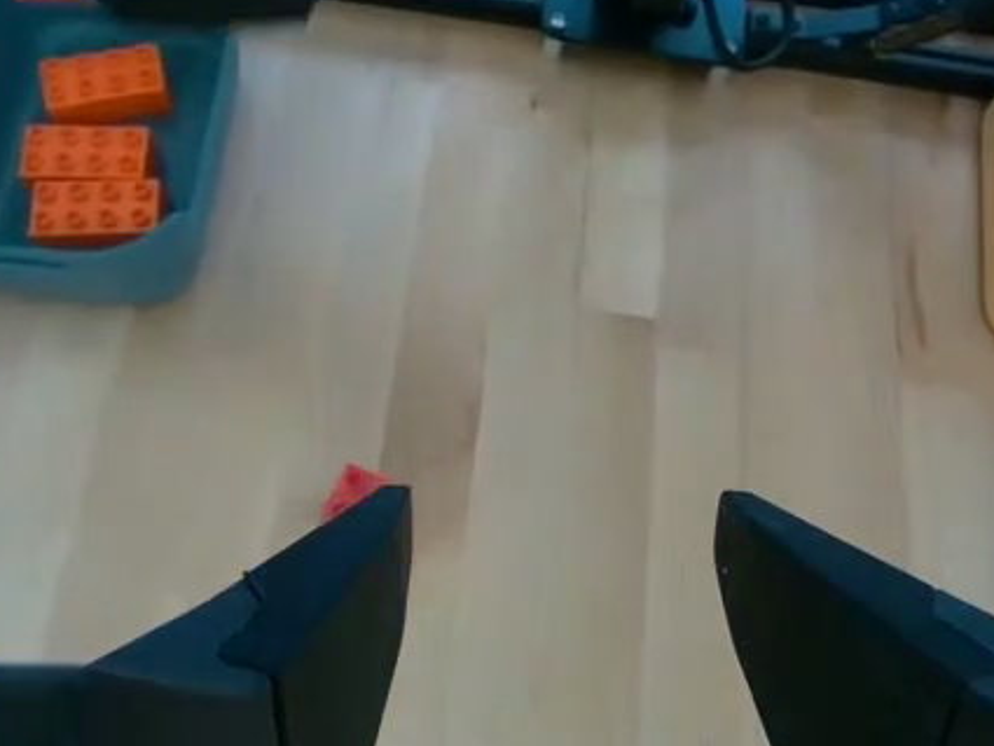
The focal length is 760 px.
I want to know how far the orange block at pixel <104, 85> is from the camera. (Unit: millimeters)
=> That's 423 mm.
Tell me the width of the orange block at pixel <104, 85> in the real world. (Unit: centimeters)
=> About 3.8 cm.
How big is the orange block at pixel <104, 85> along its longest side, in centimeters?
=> It's about 6.7 cm long.
